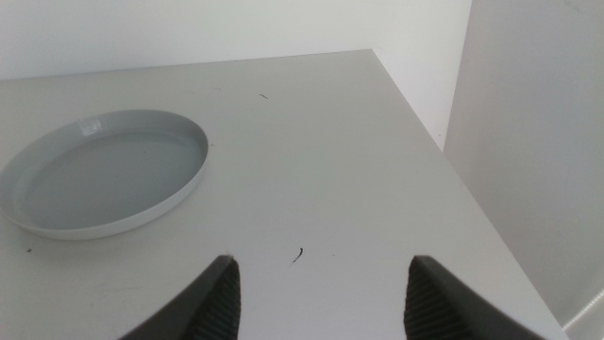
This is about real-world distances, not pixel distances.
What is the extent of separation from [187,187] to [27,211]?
13.9 cm

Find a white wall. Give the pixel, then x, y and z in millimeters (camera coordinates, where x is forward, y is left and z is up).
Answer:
[538, 142], at (519, -285, 33)

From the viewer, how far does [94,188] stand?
1.299 feet

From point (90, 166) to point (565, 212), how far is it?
1.682 ft

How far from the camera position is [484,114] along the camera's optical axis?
62.6cm

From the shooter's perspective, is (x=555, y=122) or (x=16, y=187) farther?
(x=555, y=122)

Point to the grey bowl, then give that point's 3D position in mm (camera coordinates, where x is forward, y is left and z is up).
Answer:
[104,175], at (411, 189, -6)

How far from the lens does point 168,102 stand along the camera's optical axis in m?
0.527

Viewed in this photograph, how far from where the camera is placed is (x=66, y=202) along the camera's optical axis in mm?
382

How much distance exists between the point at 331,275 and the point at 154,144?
248 millimetres

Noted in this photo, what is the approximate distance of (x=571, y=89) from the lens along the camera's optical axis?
456 mm

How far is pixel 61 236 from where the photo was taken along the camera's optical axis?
1.098 ft

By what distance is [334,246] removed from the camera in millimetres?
332

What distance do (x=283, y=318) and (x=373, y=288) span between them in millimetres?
66

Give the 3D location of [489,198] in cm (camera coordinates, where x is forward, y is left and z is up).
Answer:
(64.2, -28.0, -4.4)

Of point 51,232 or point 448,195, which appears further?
point 448,195

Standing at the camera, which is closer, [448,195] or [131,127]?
[448,195]

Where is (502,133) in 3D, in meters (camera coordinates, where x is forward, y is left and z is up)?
(0.589, -0.275, 0.049)

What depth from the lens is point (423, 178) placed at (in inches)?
15.52
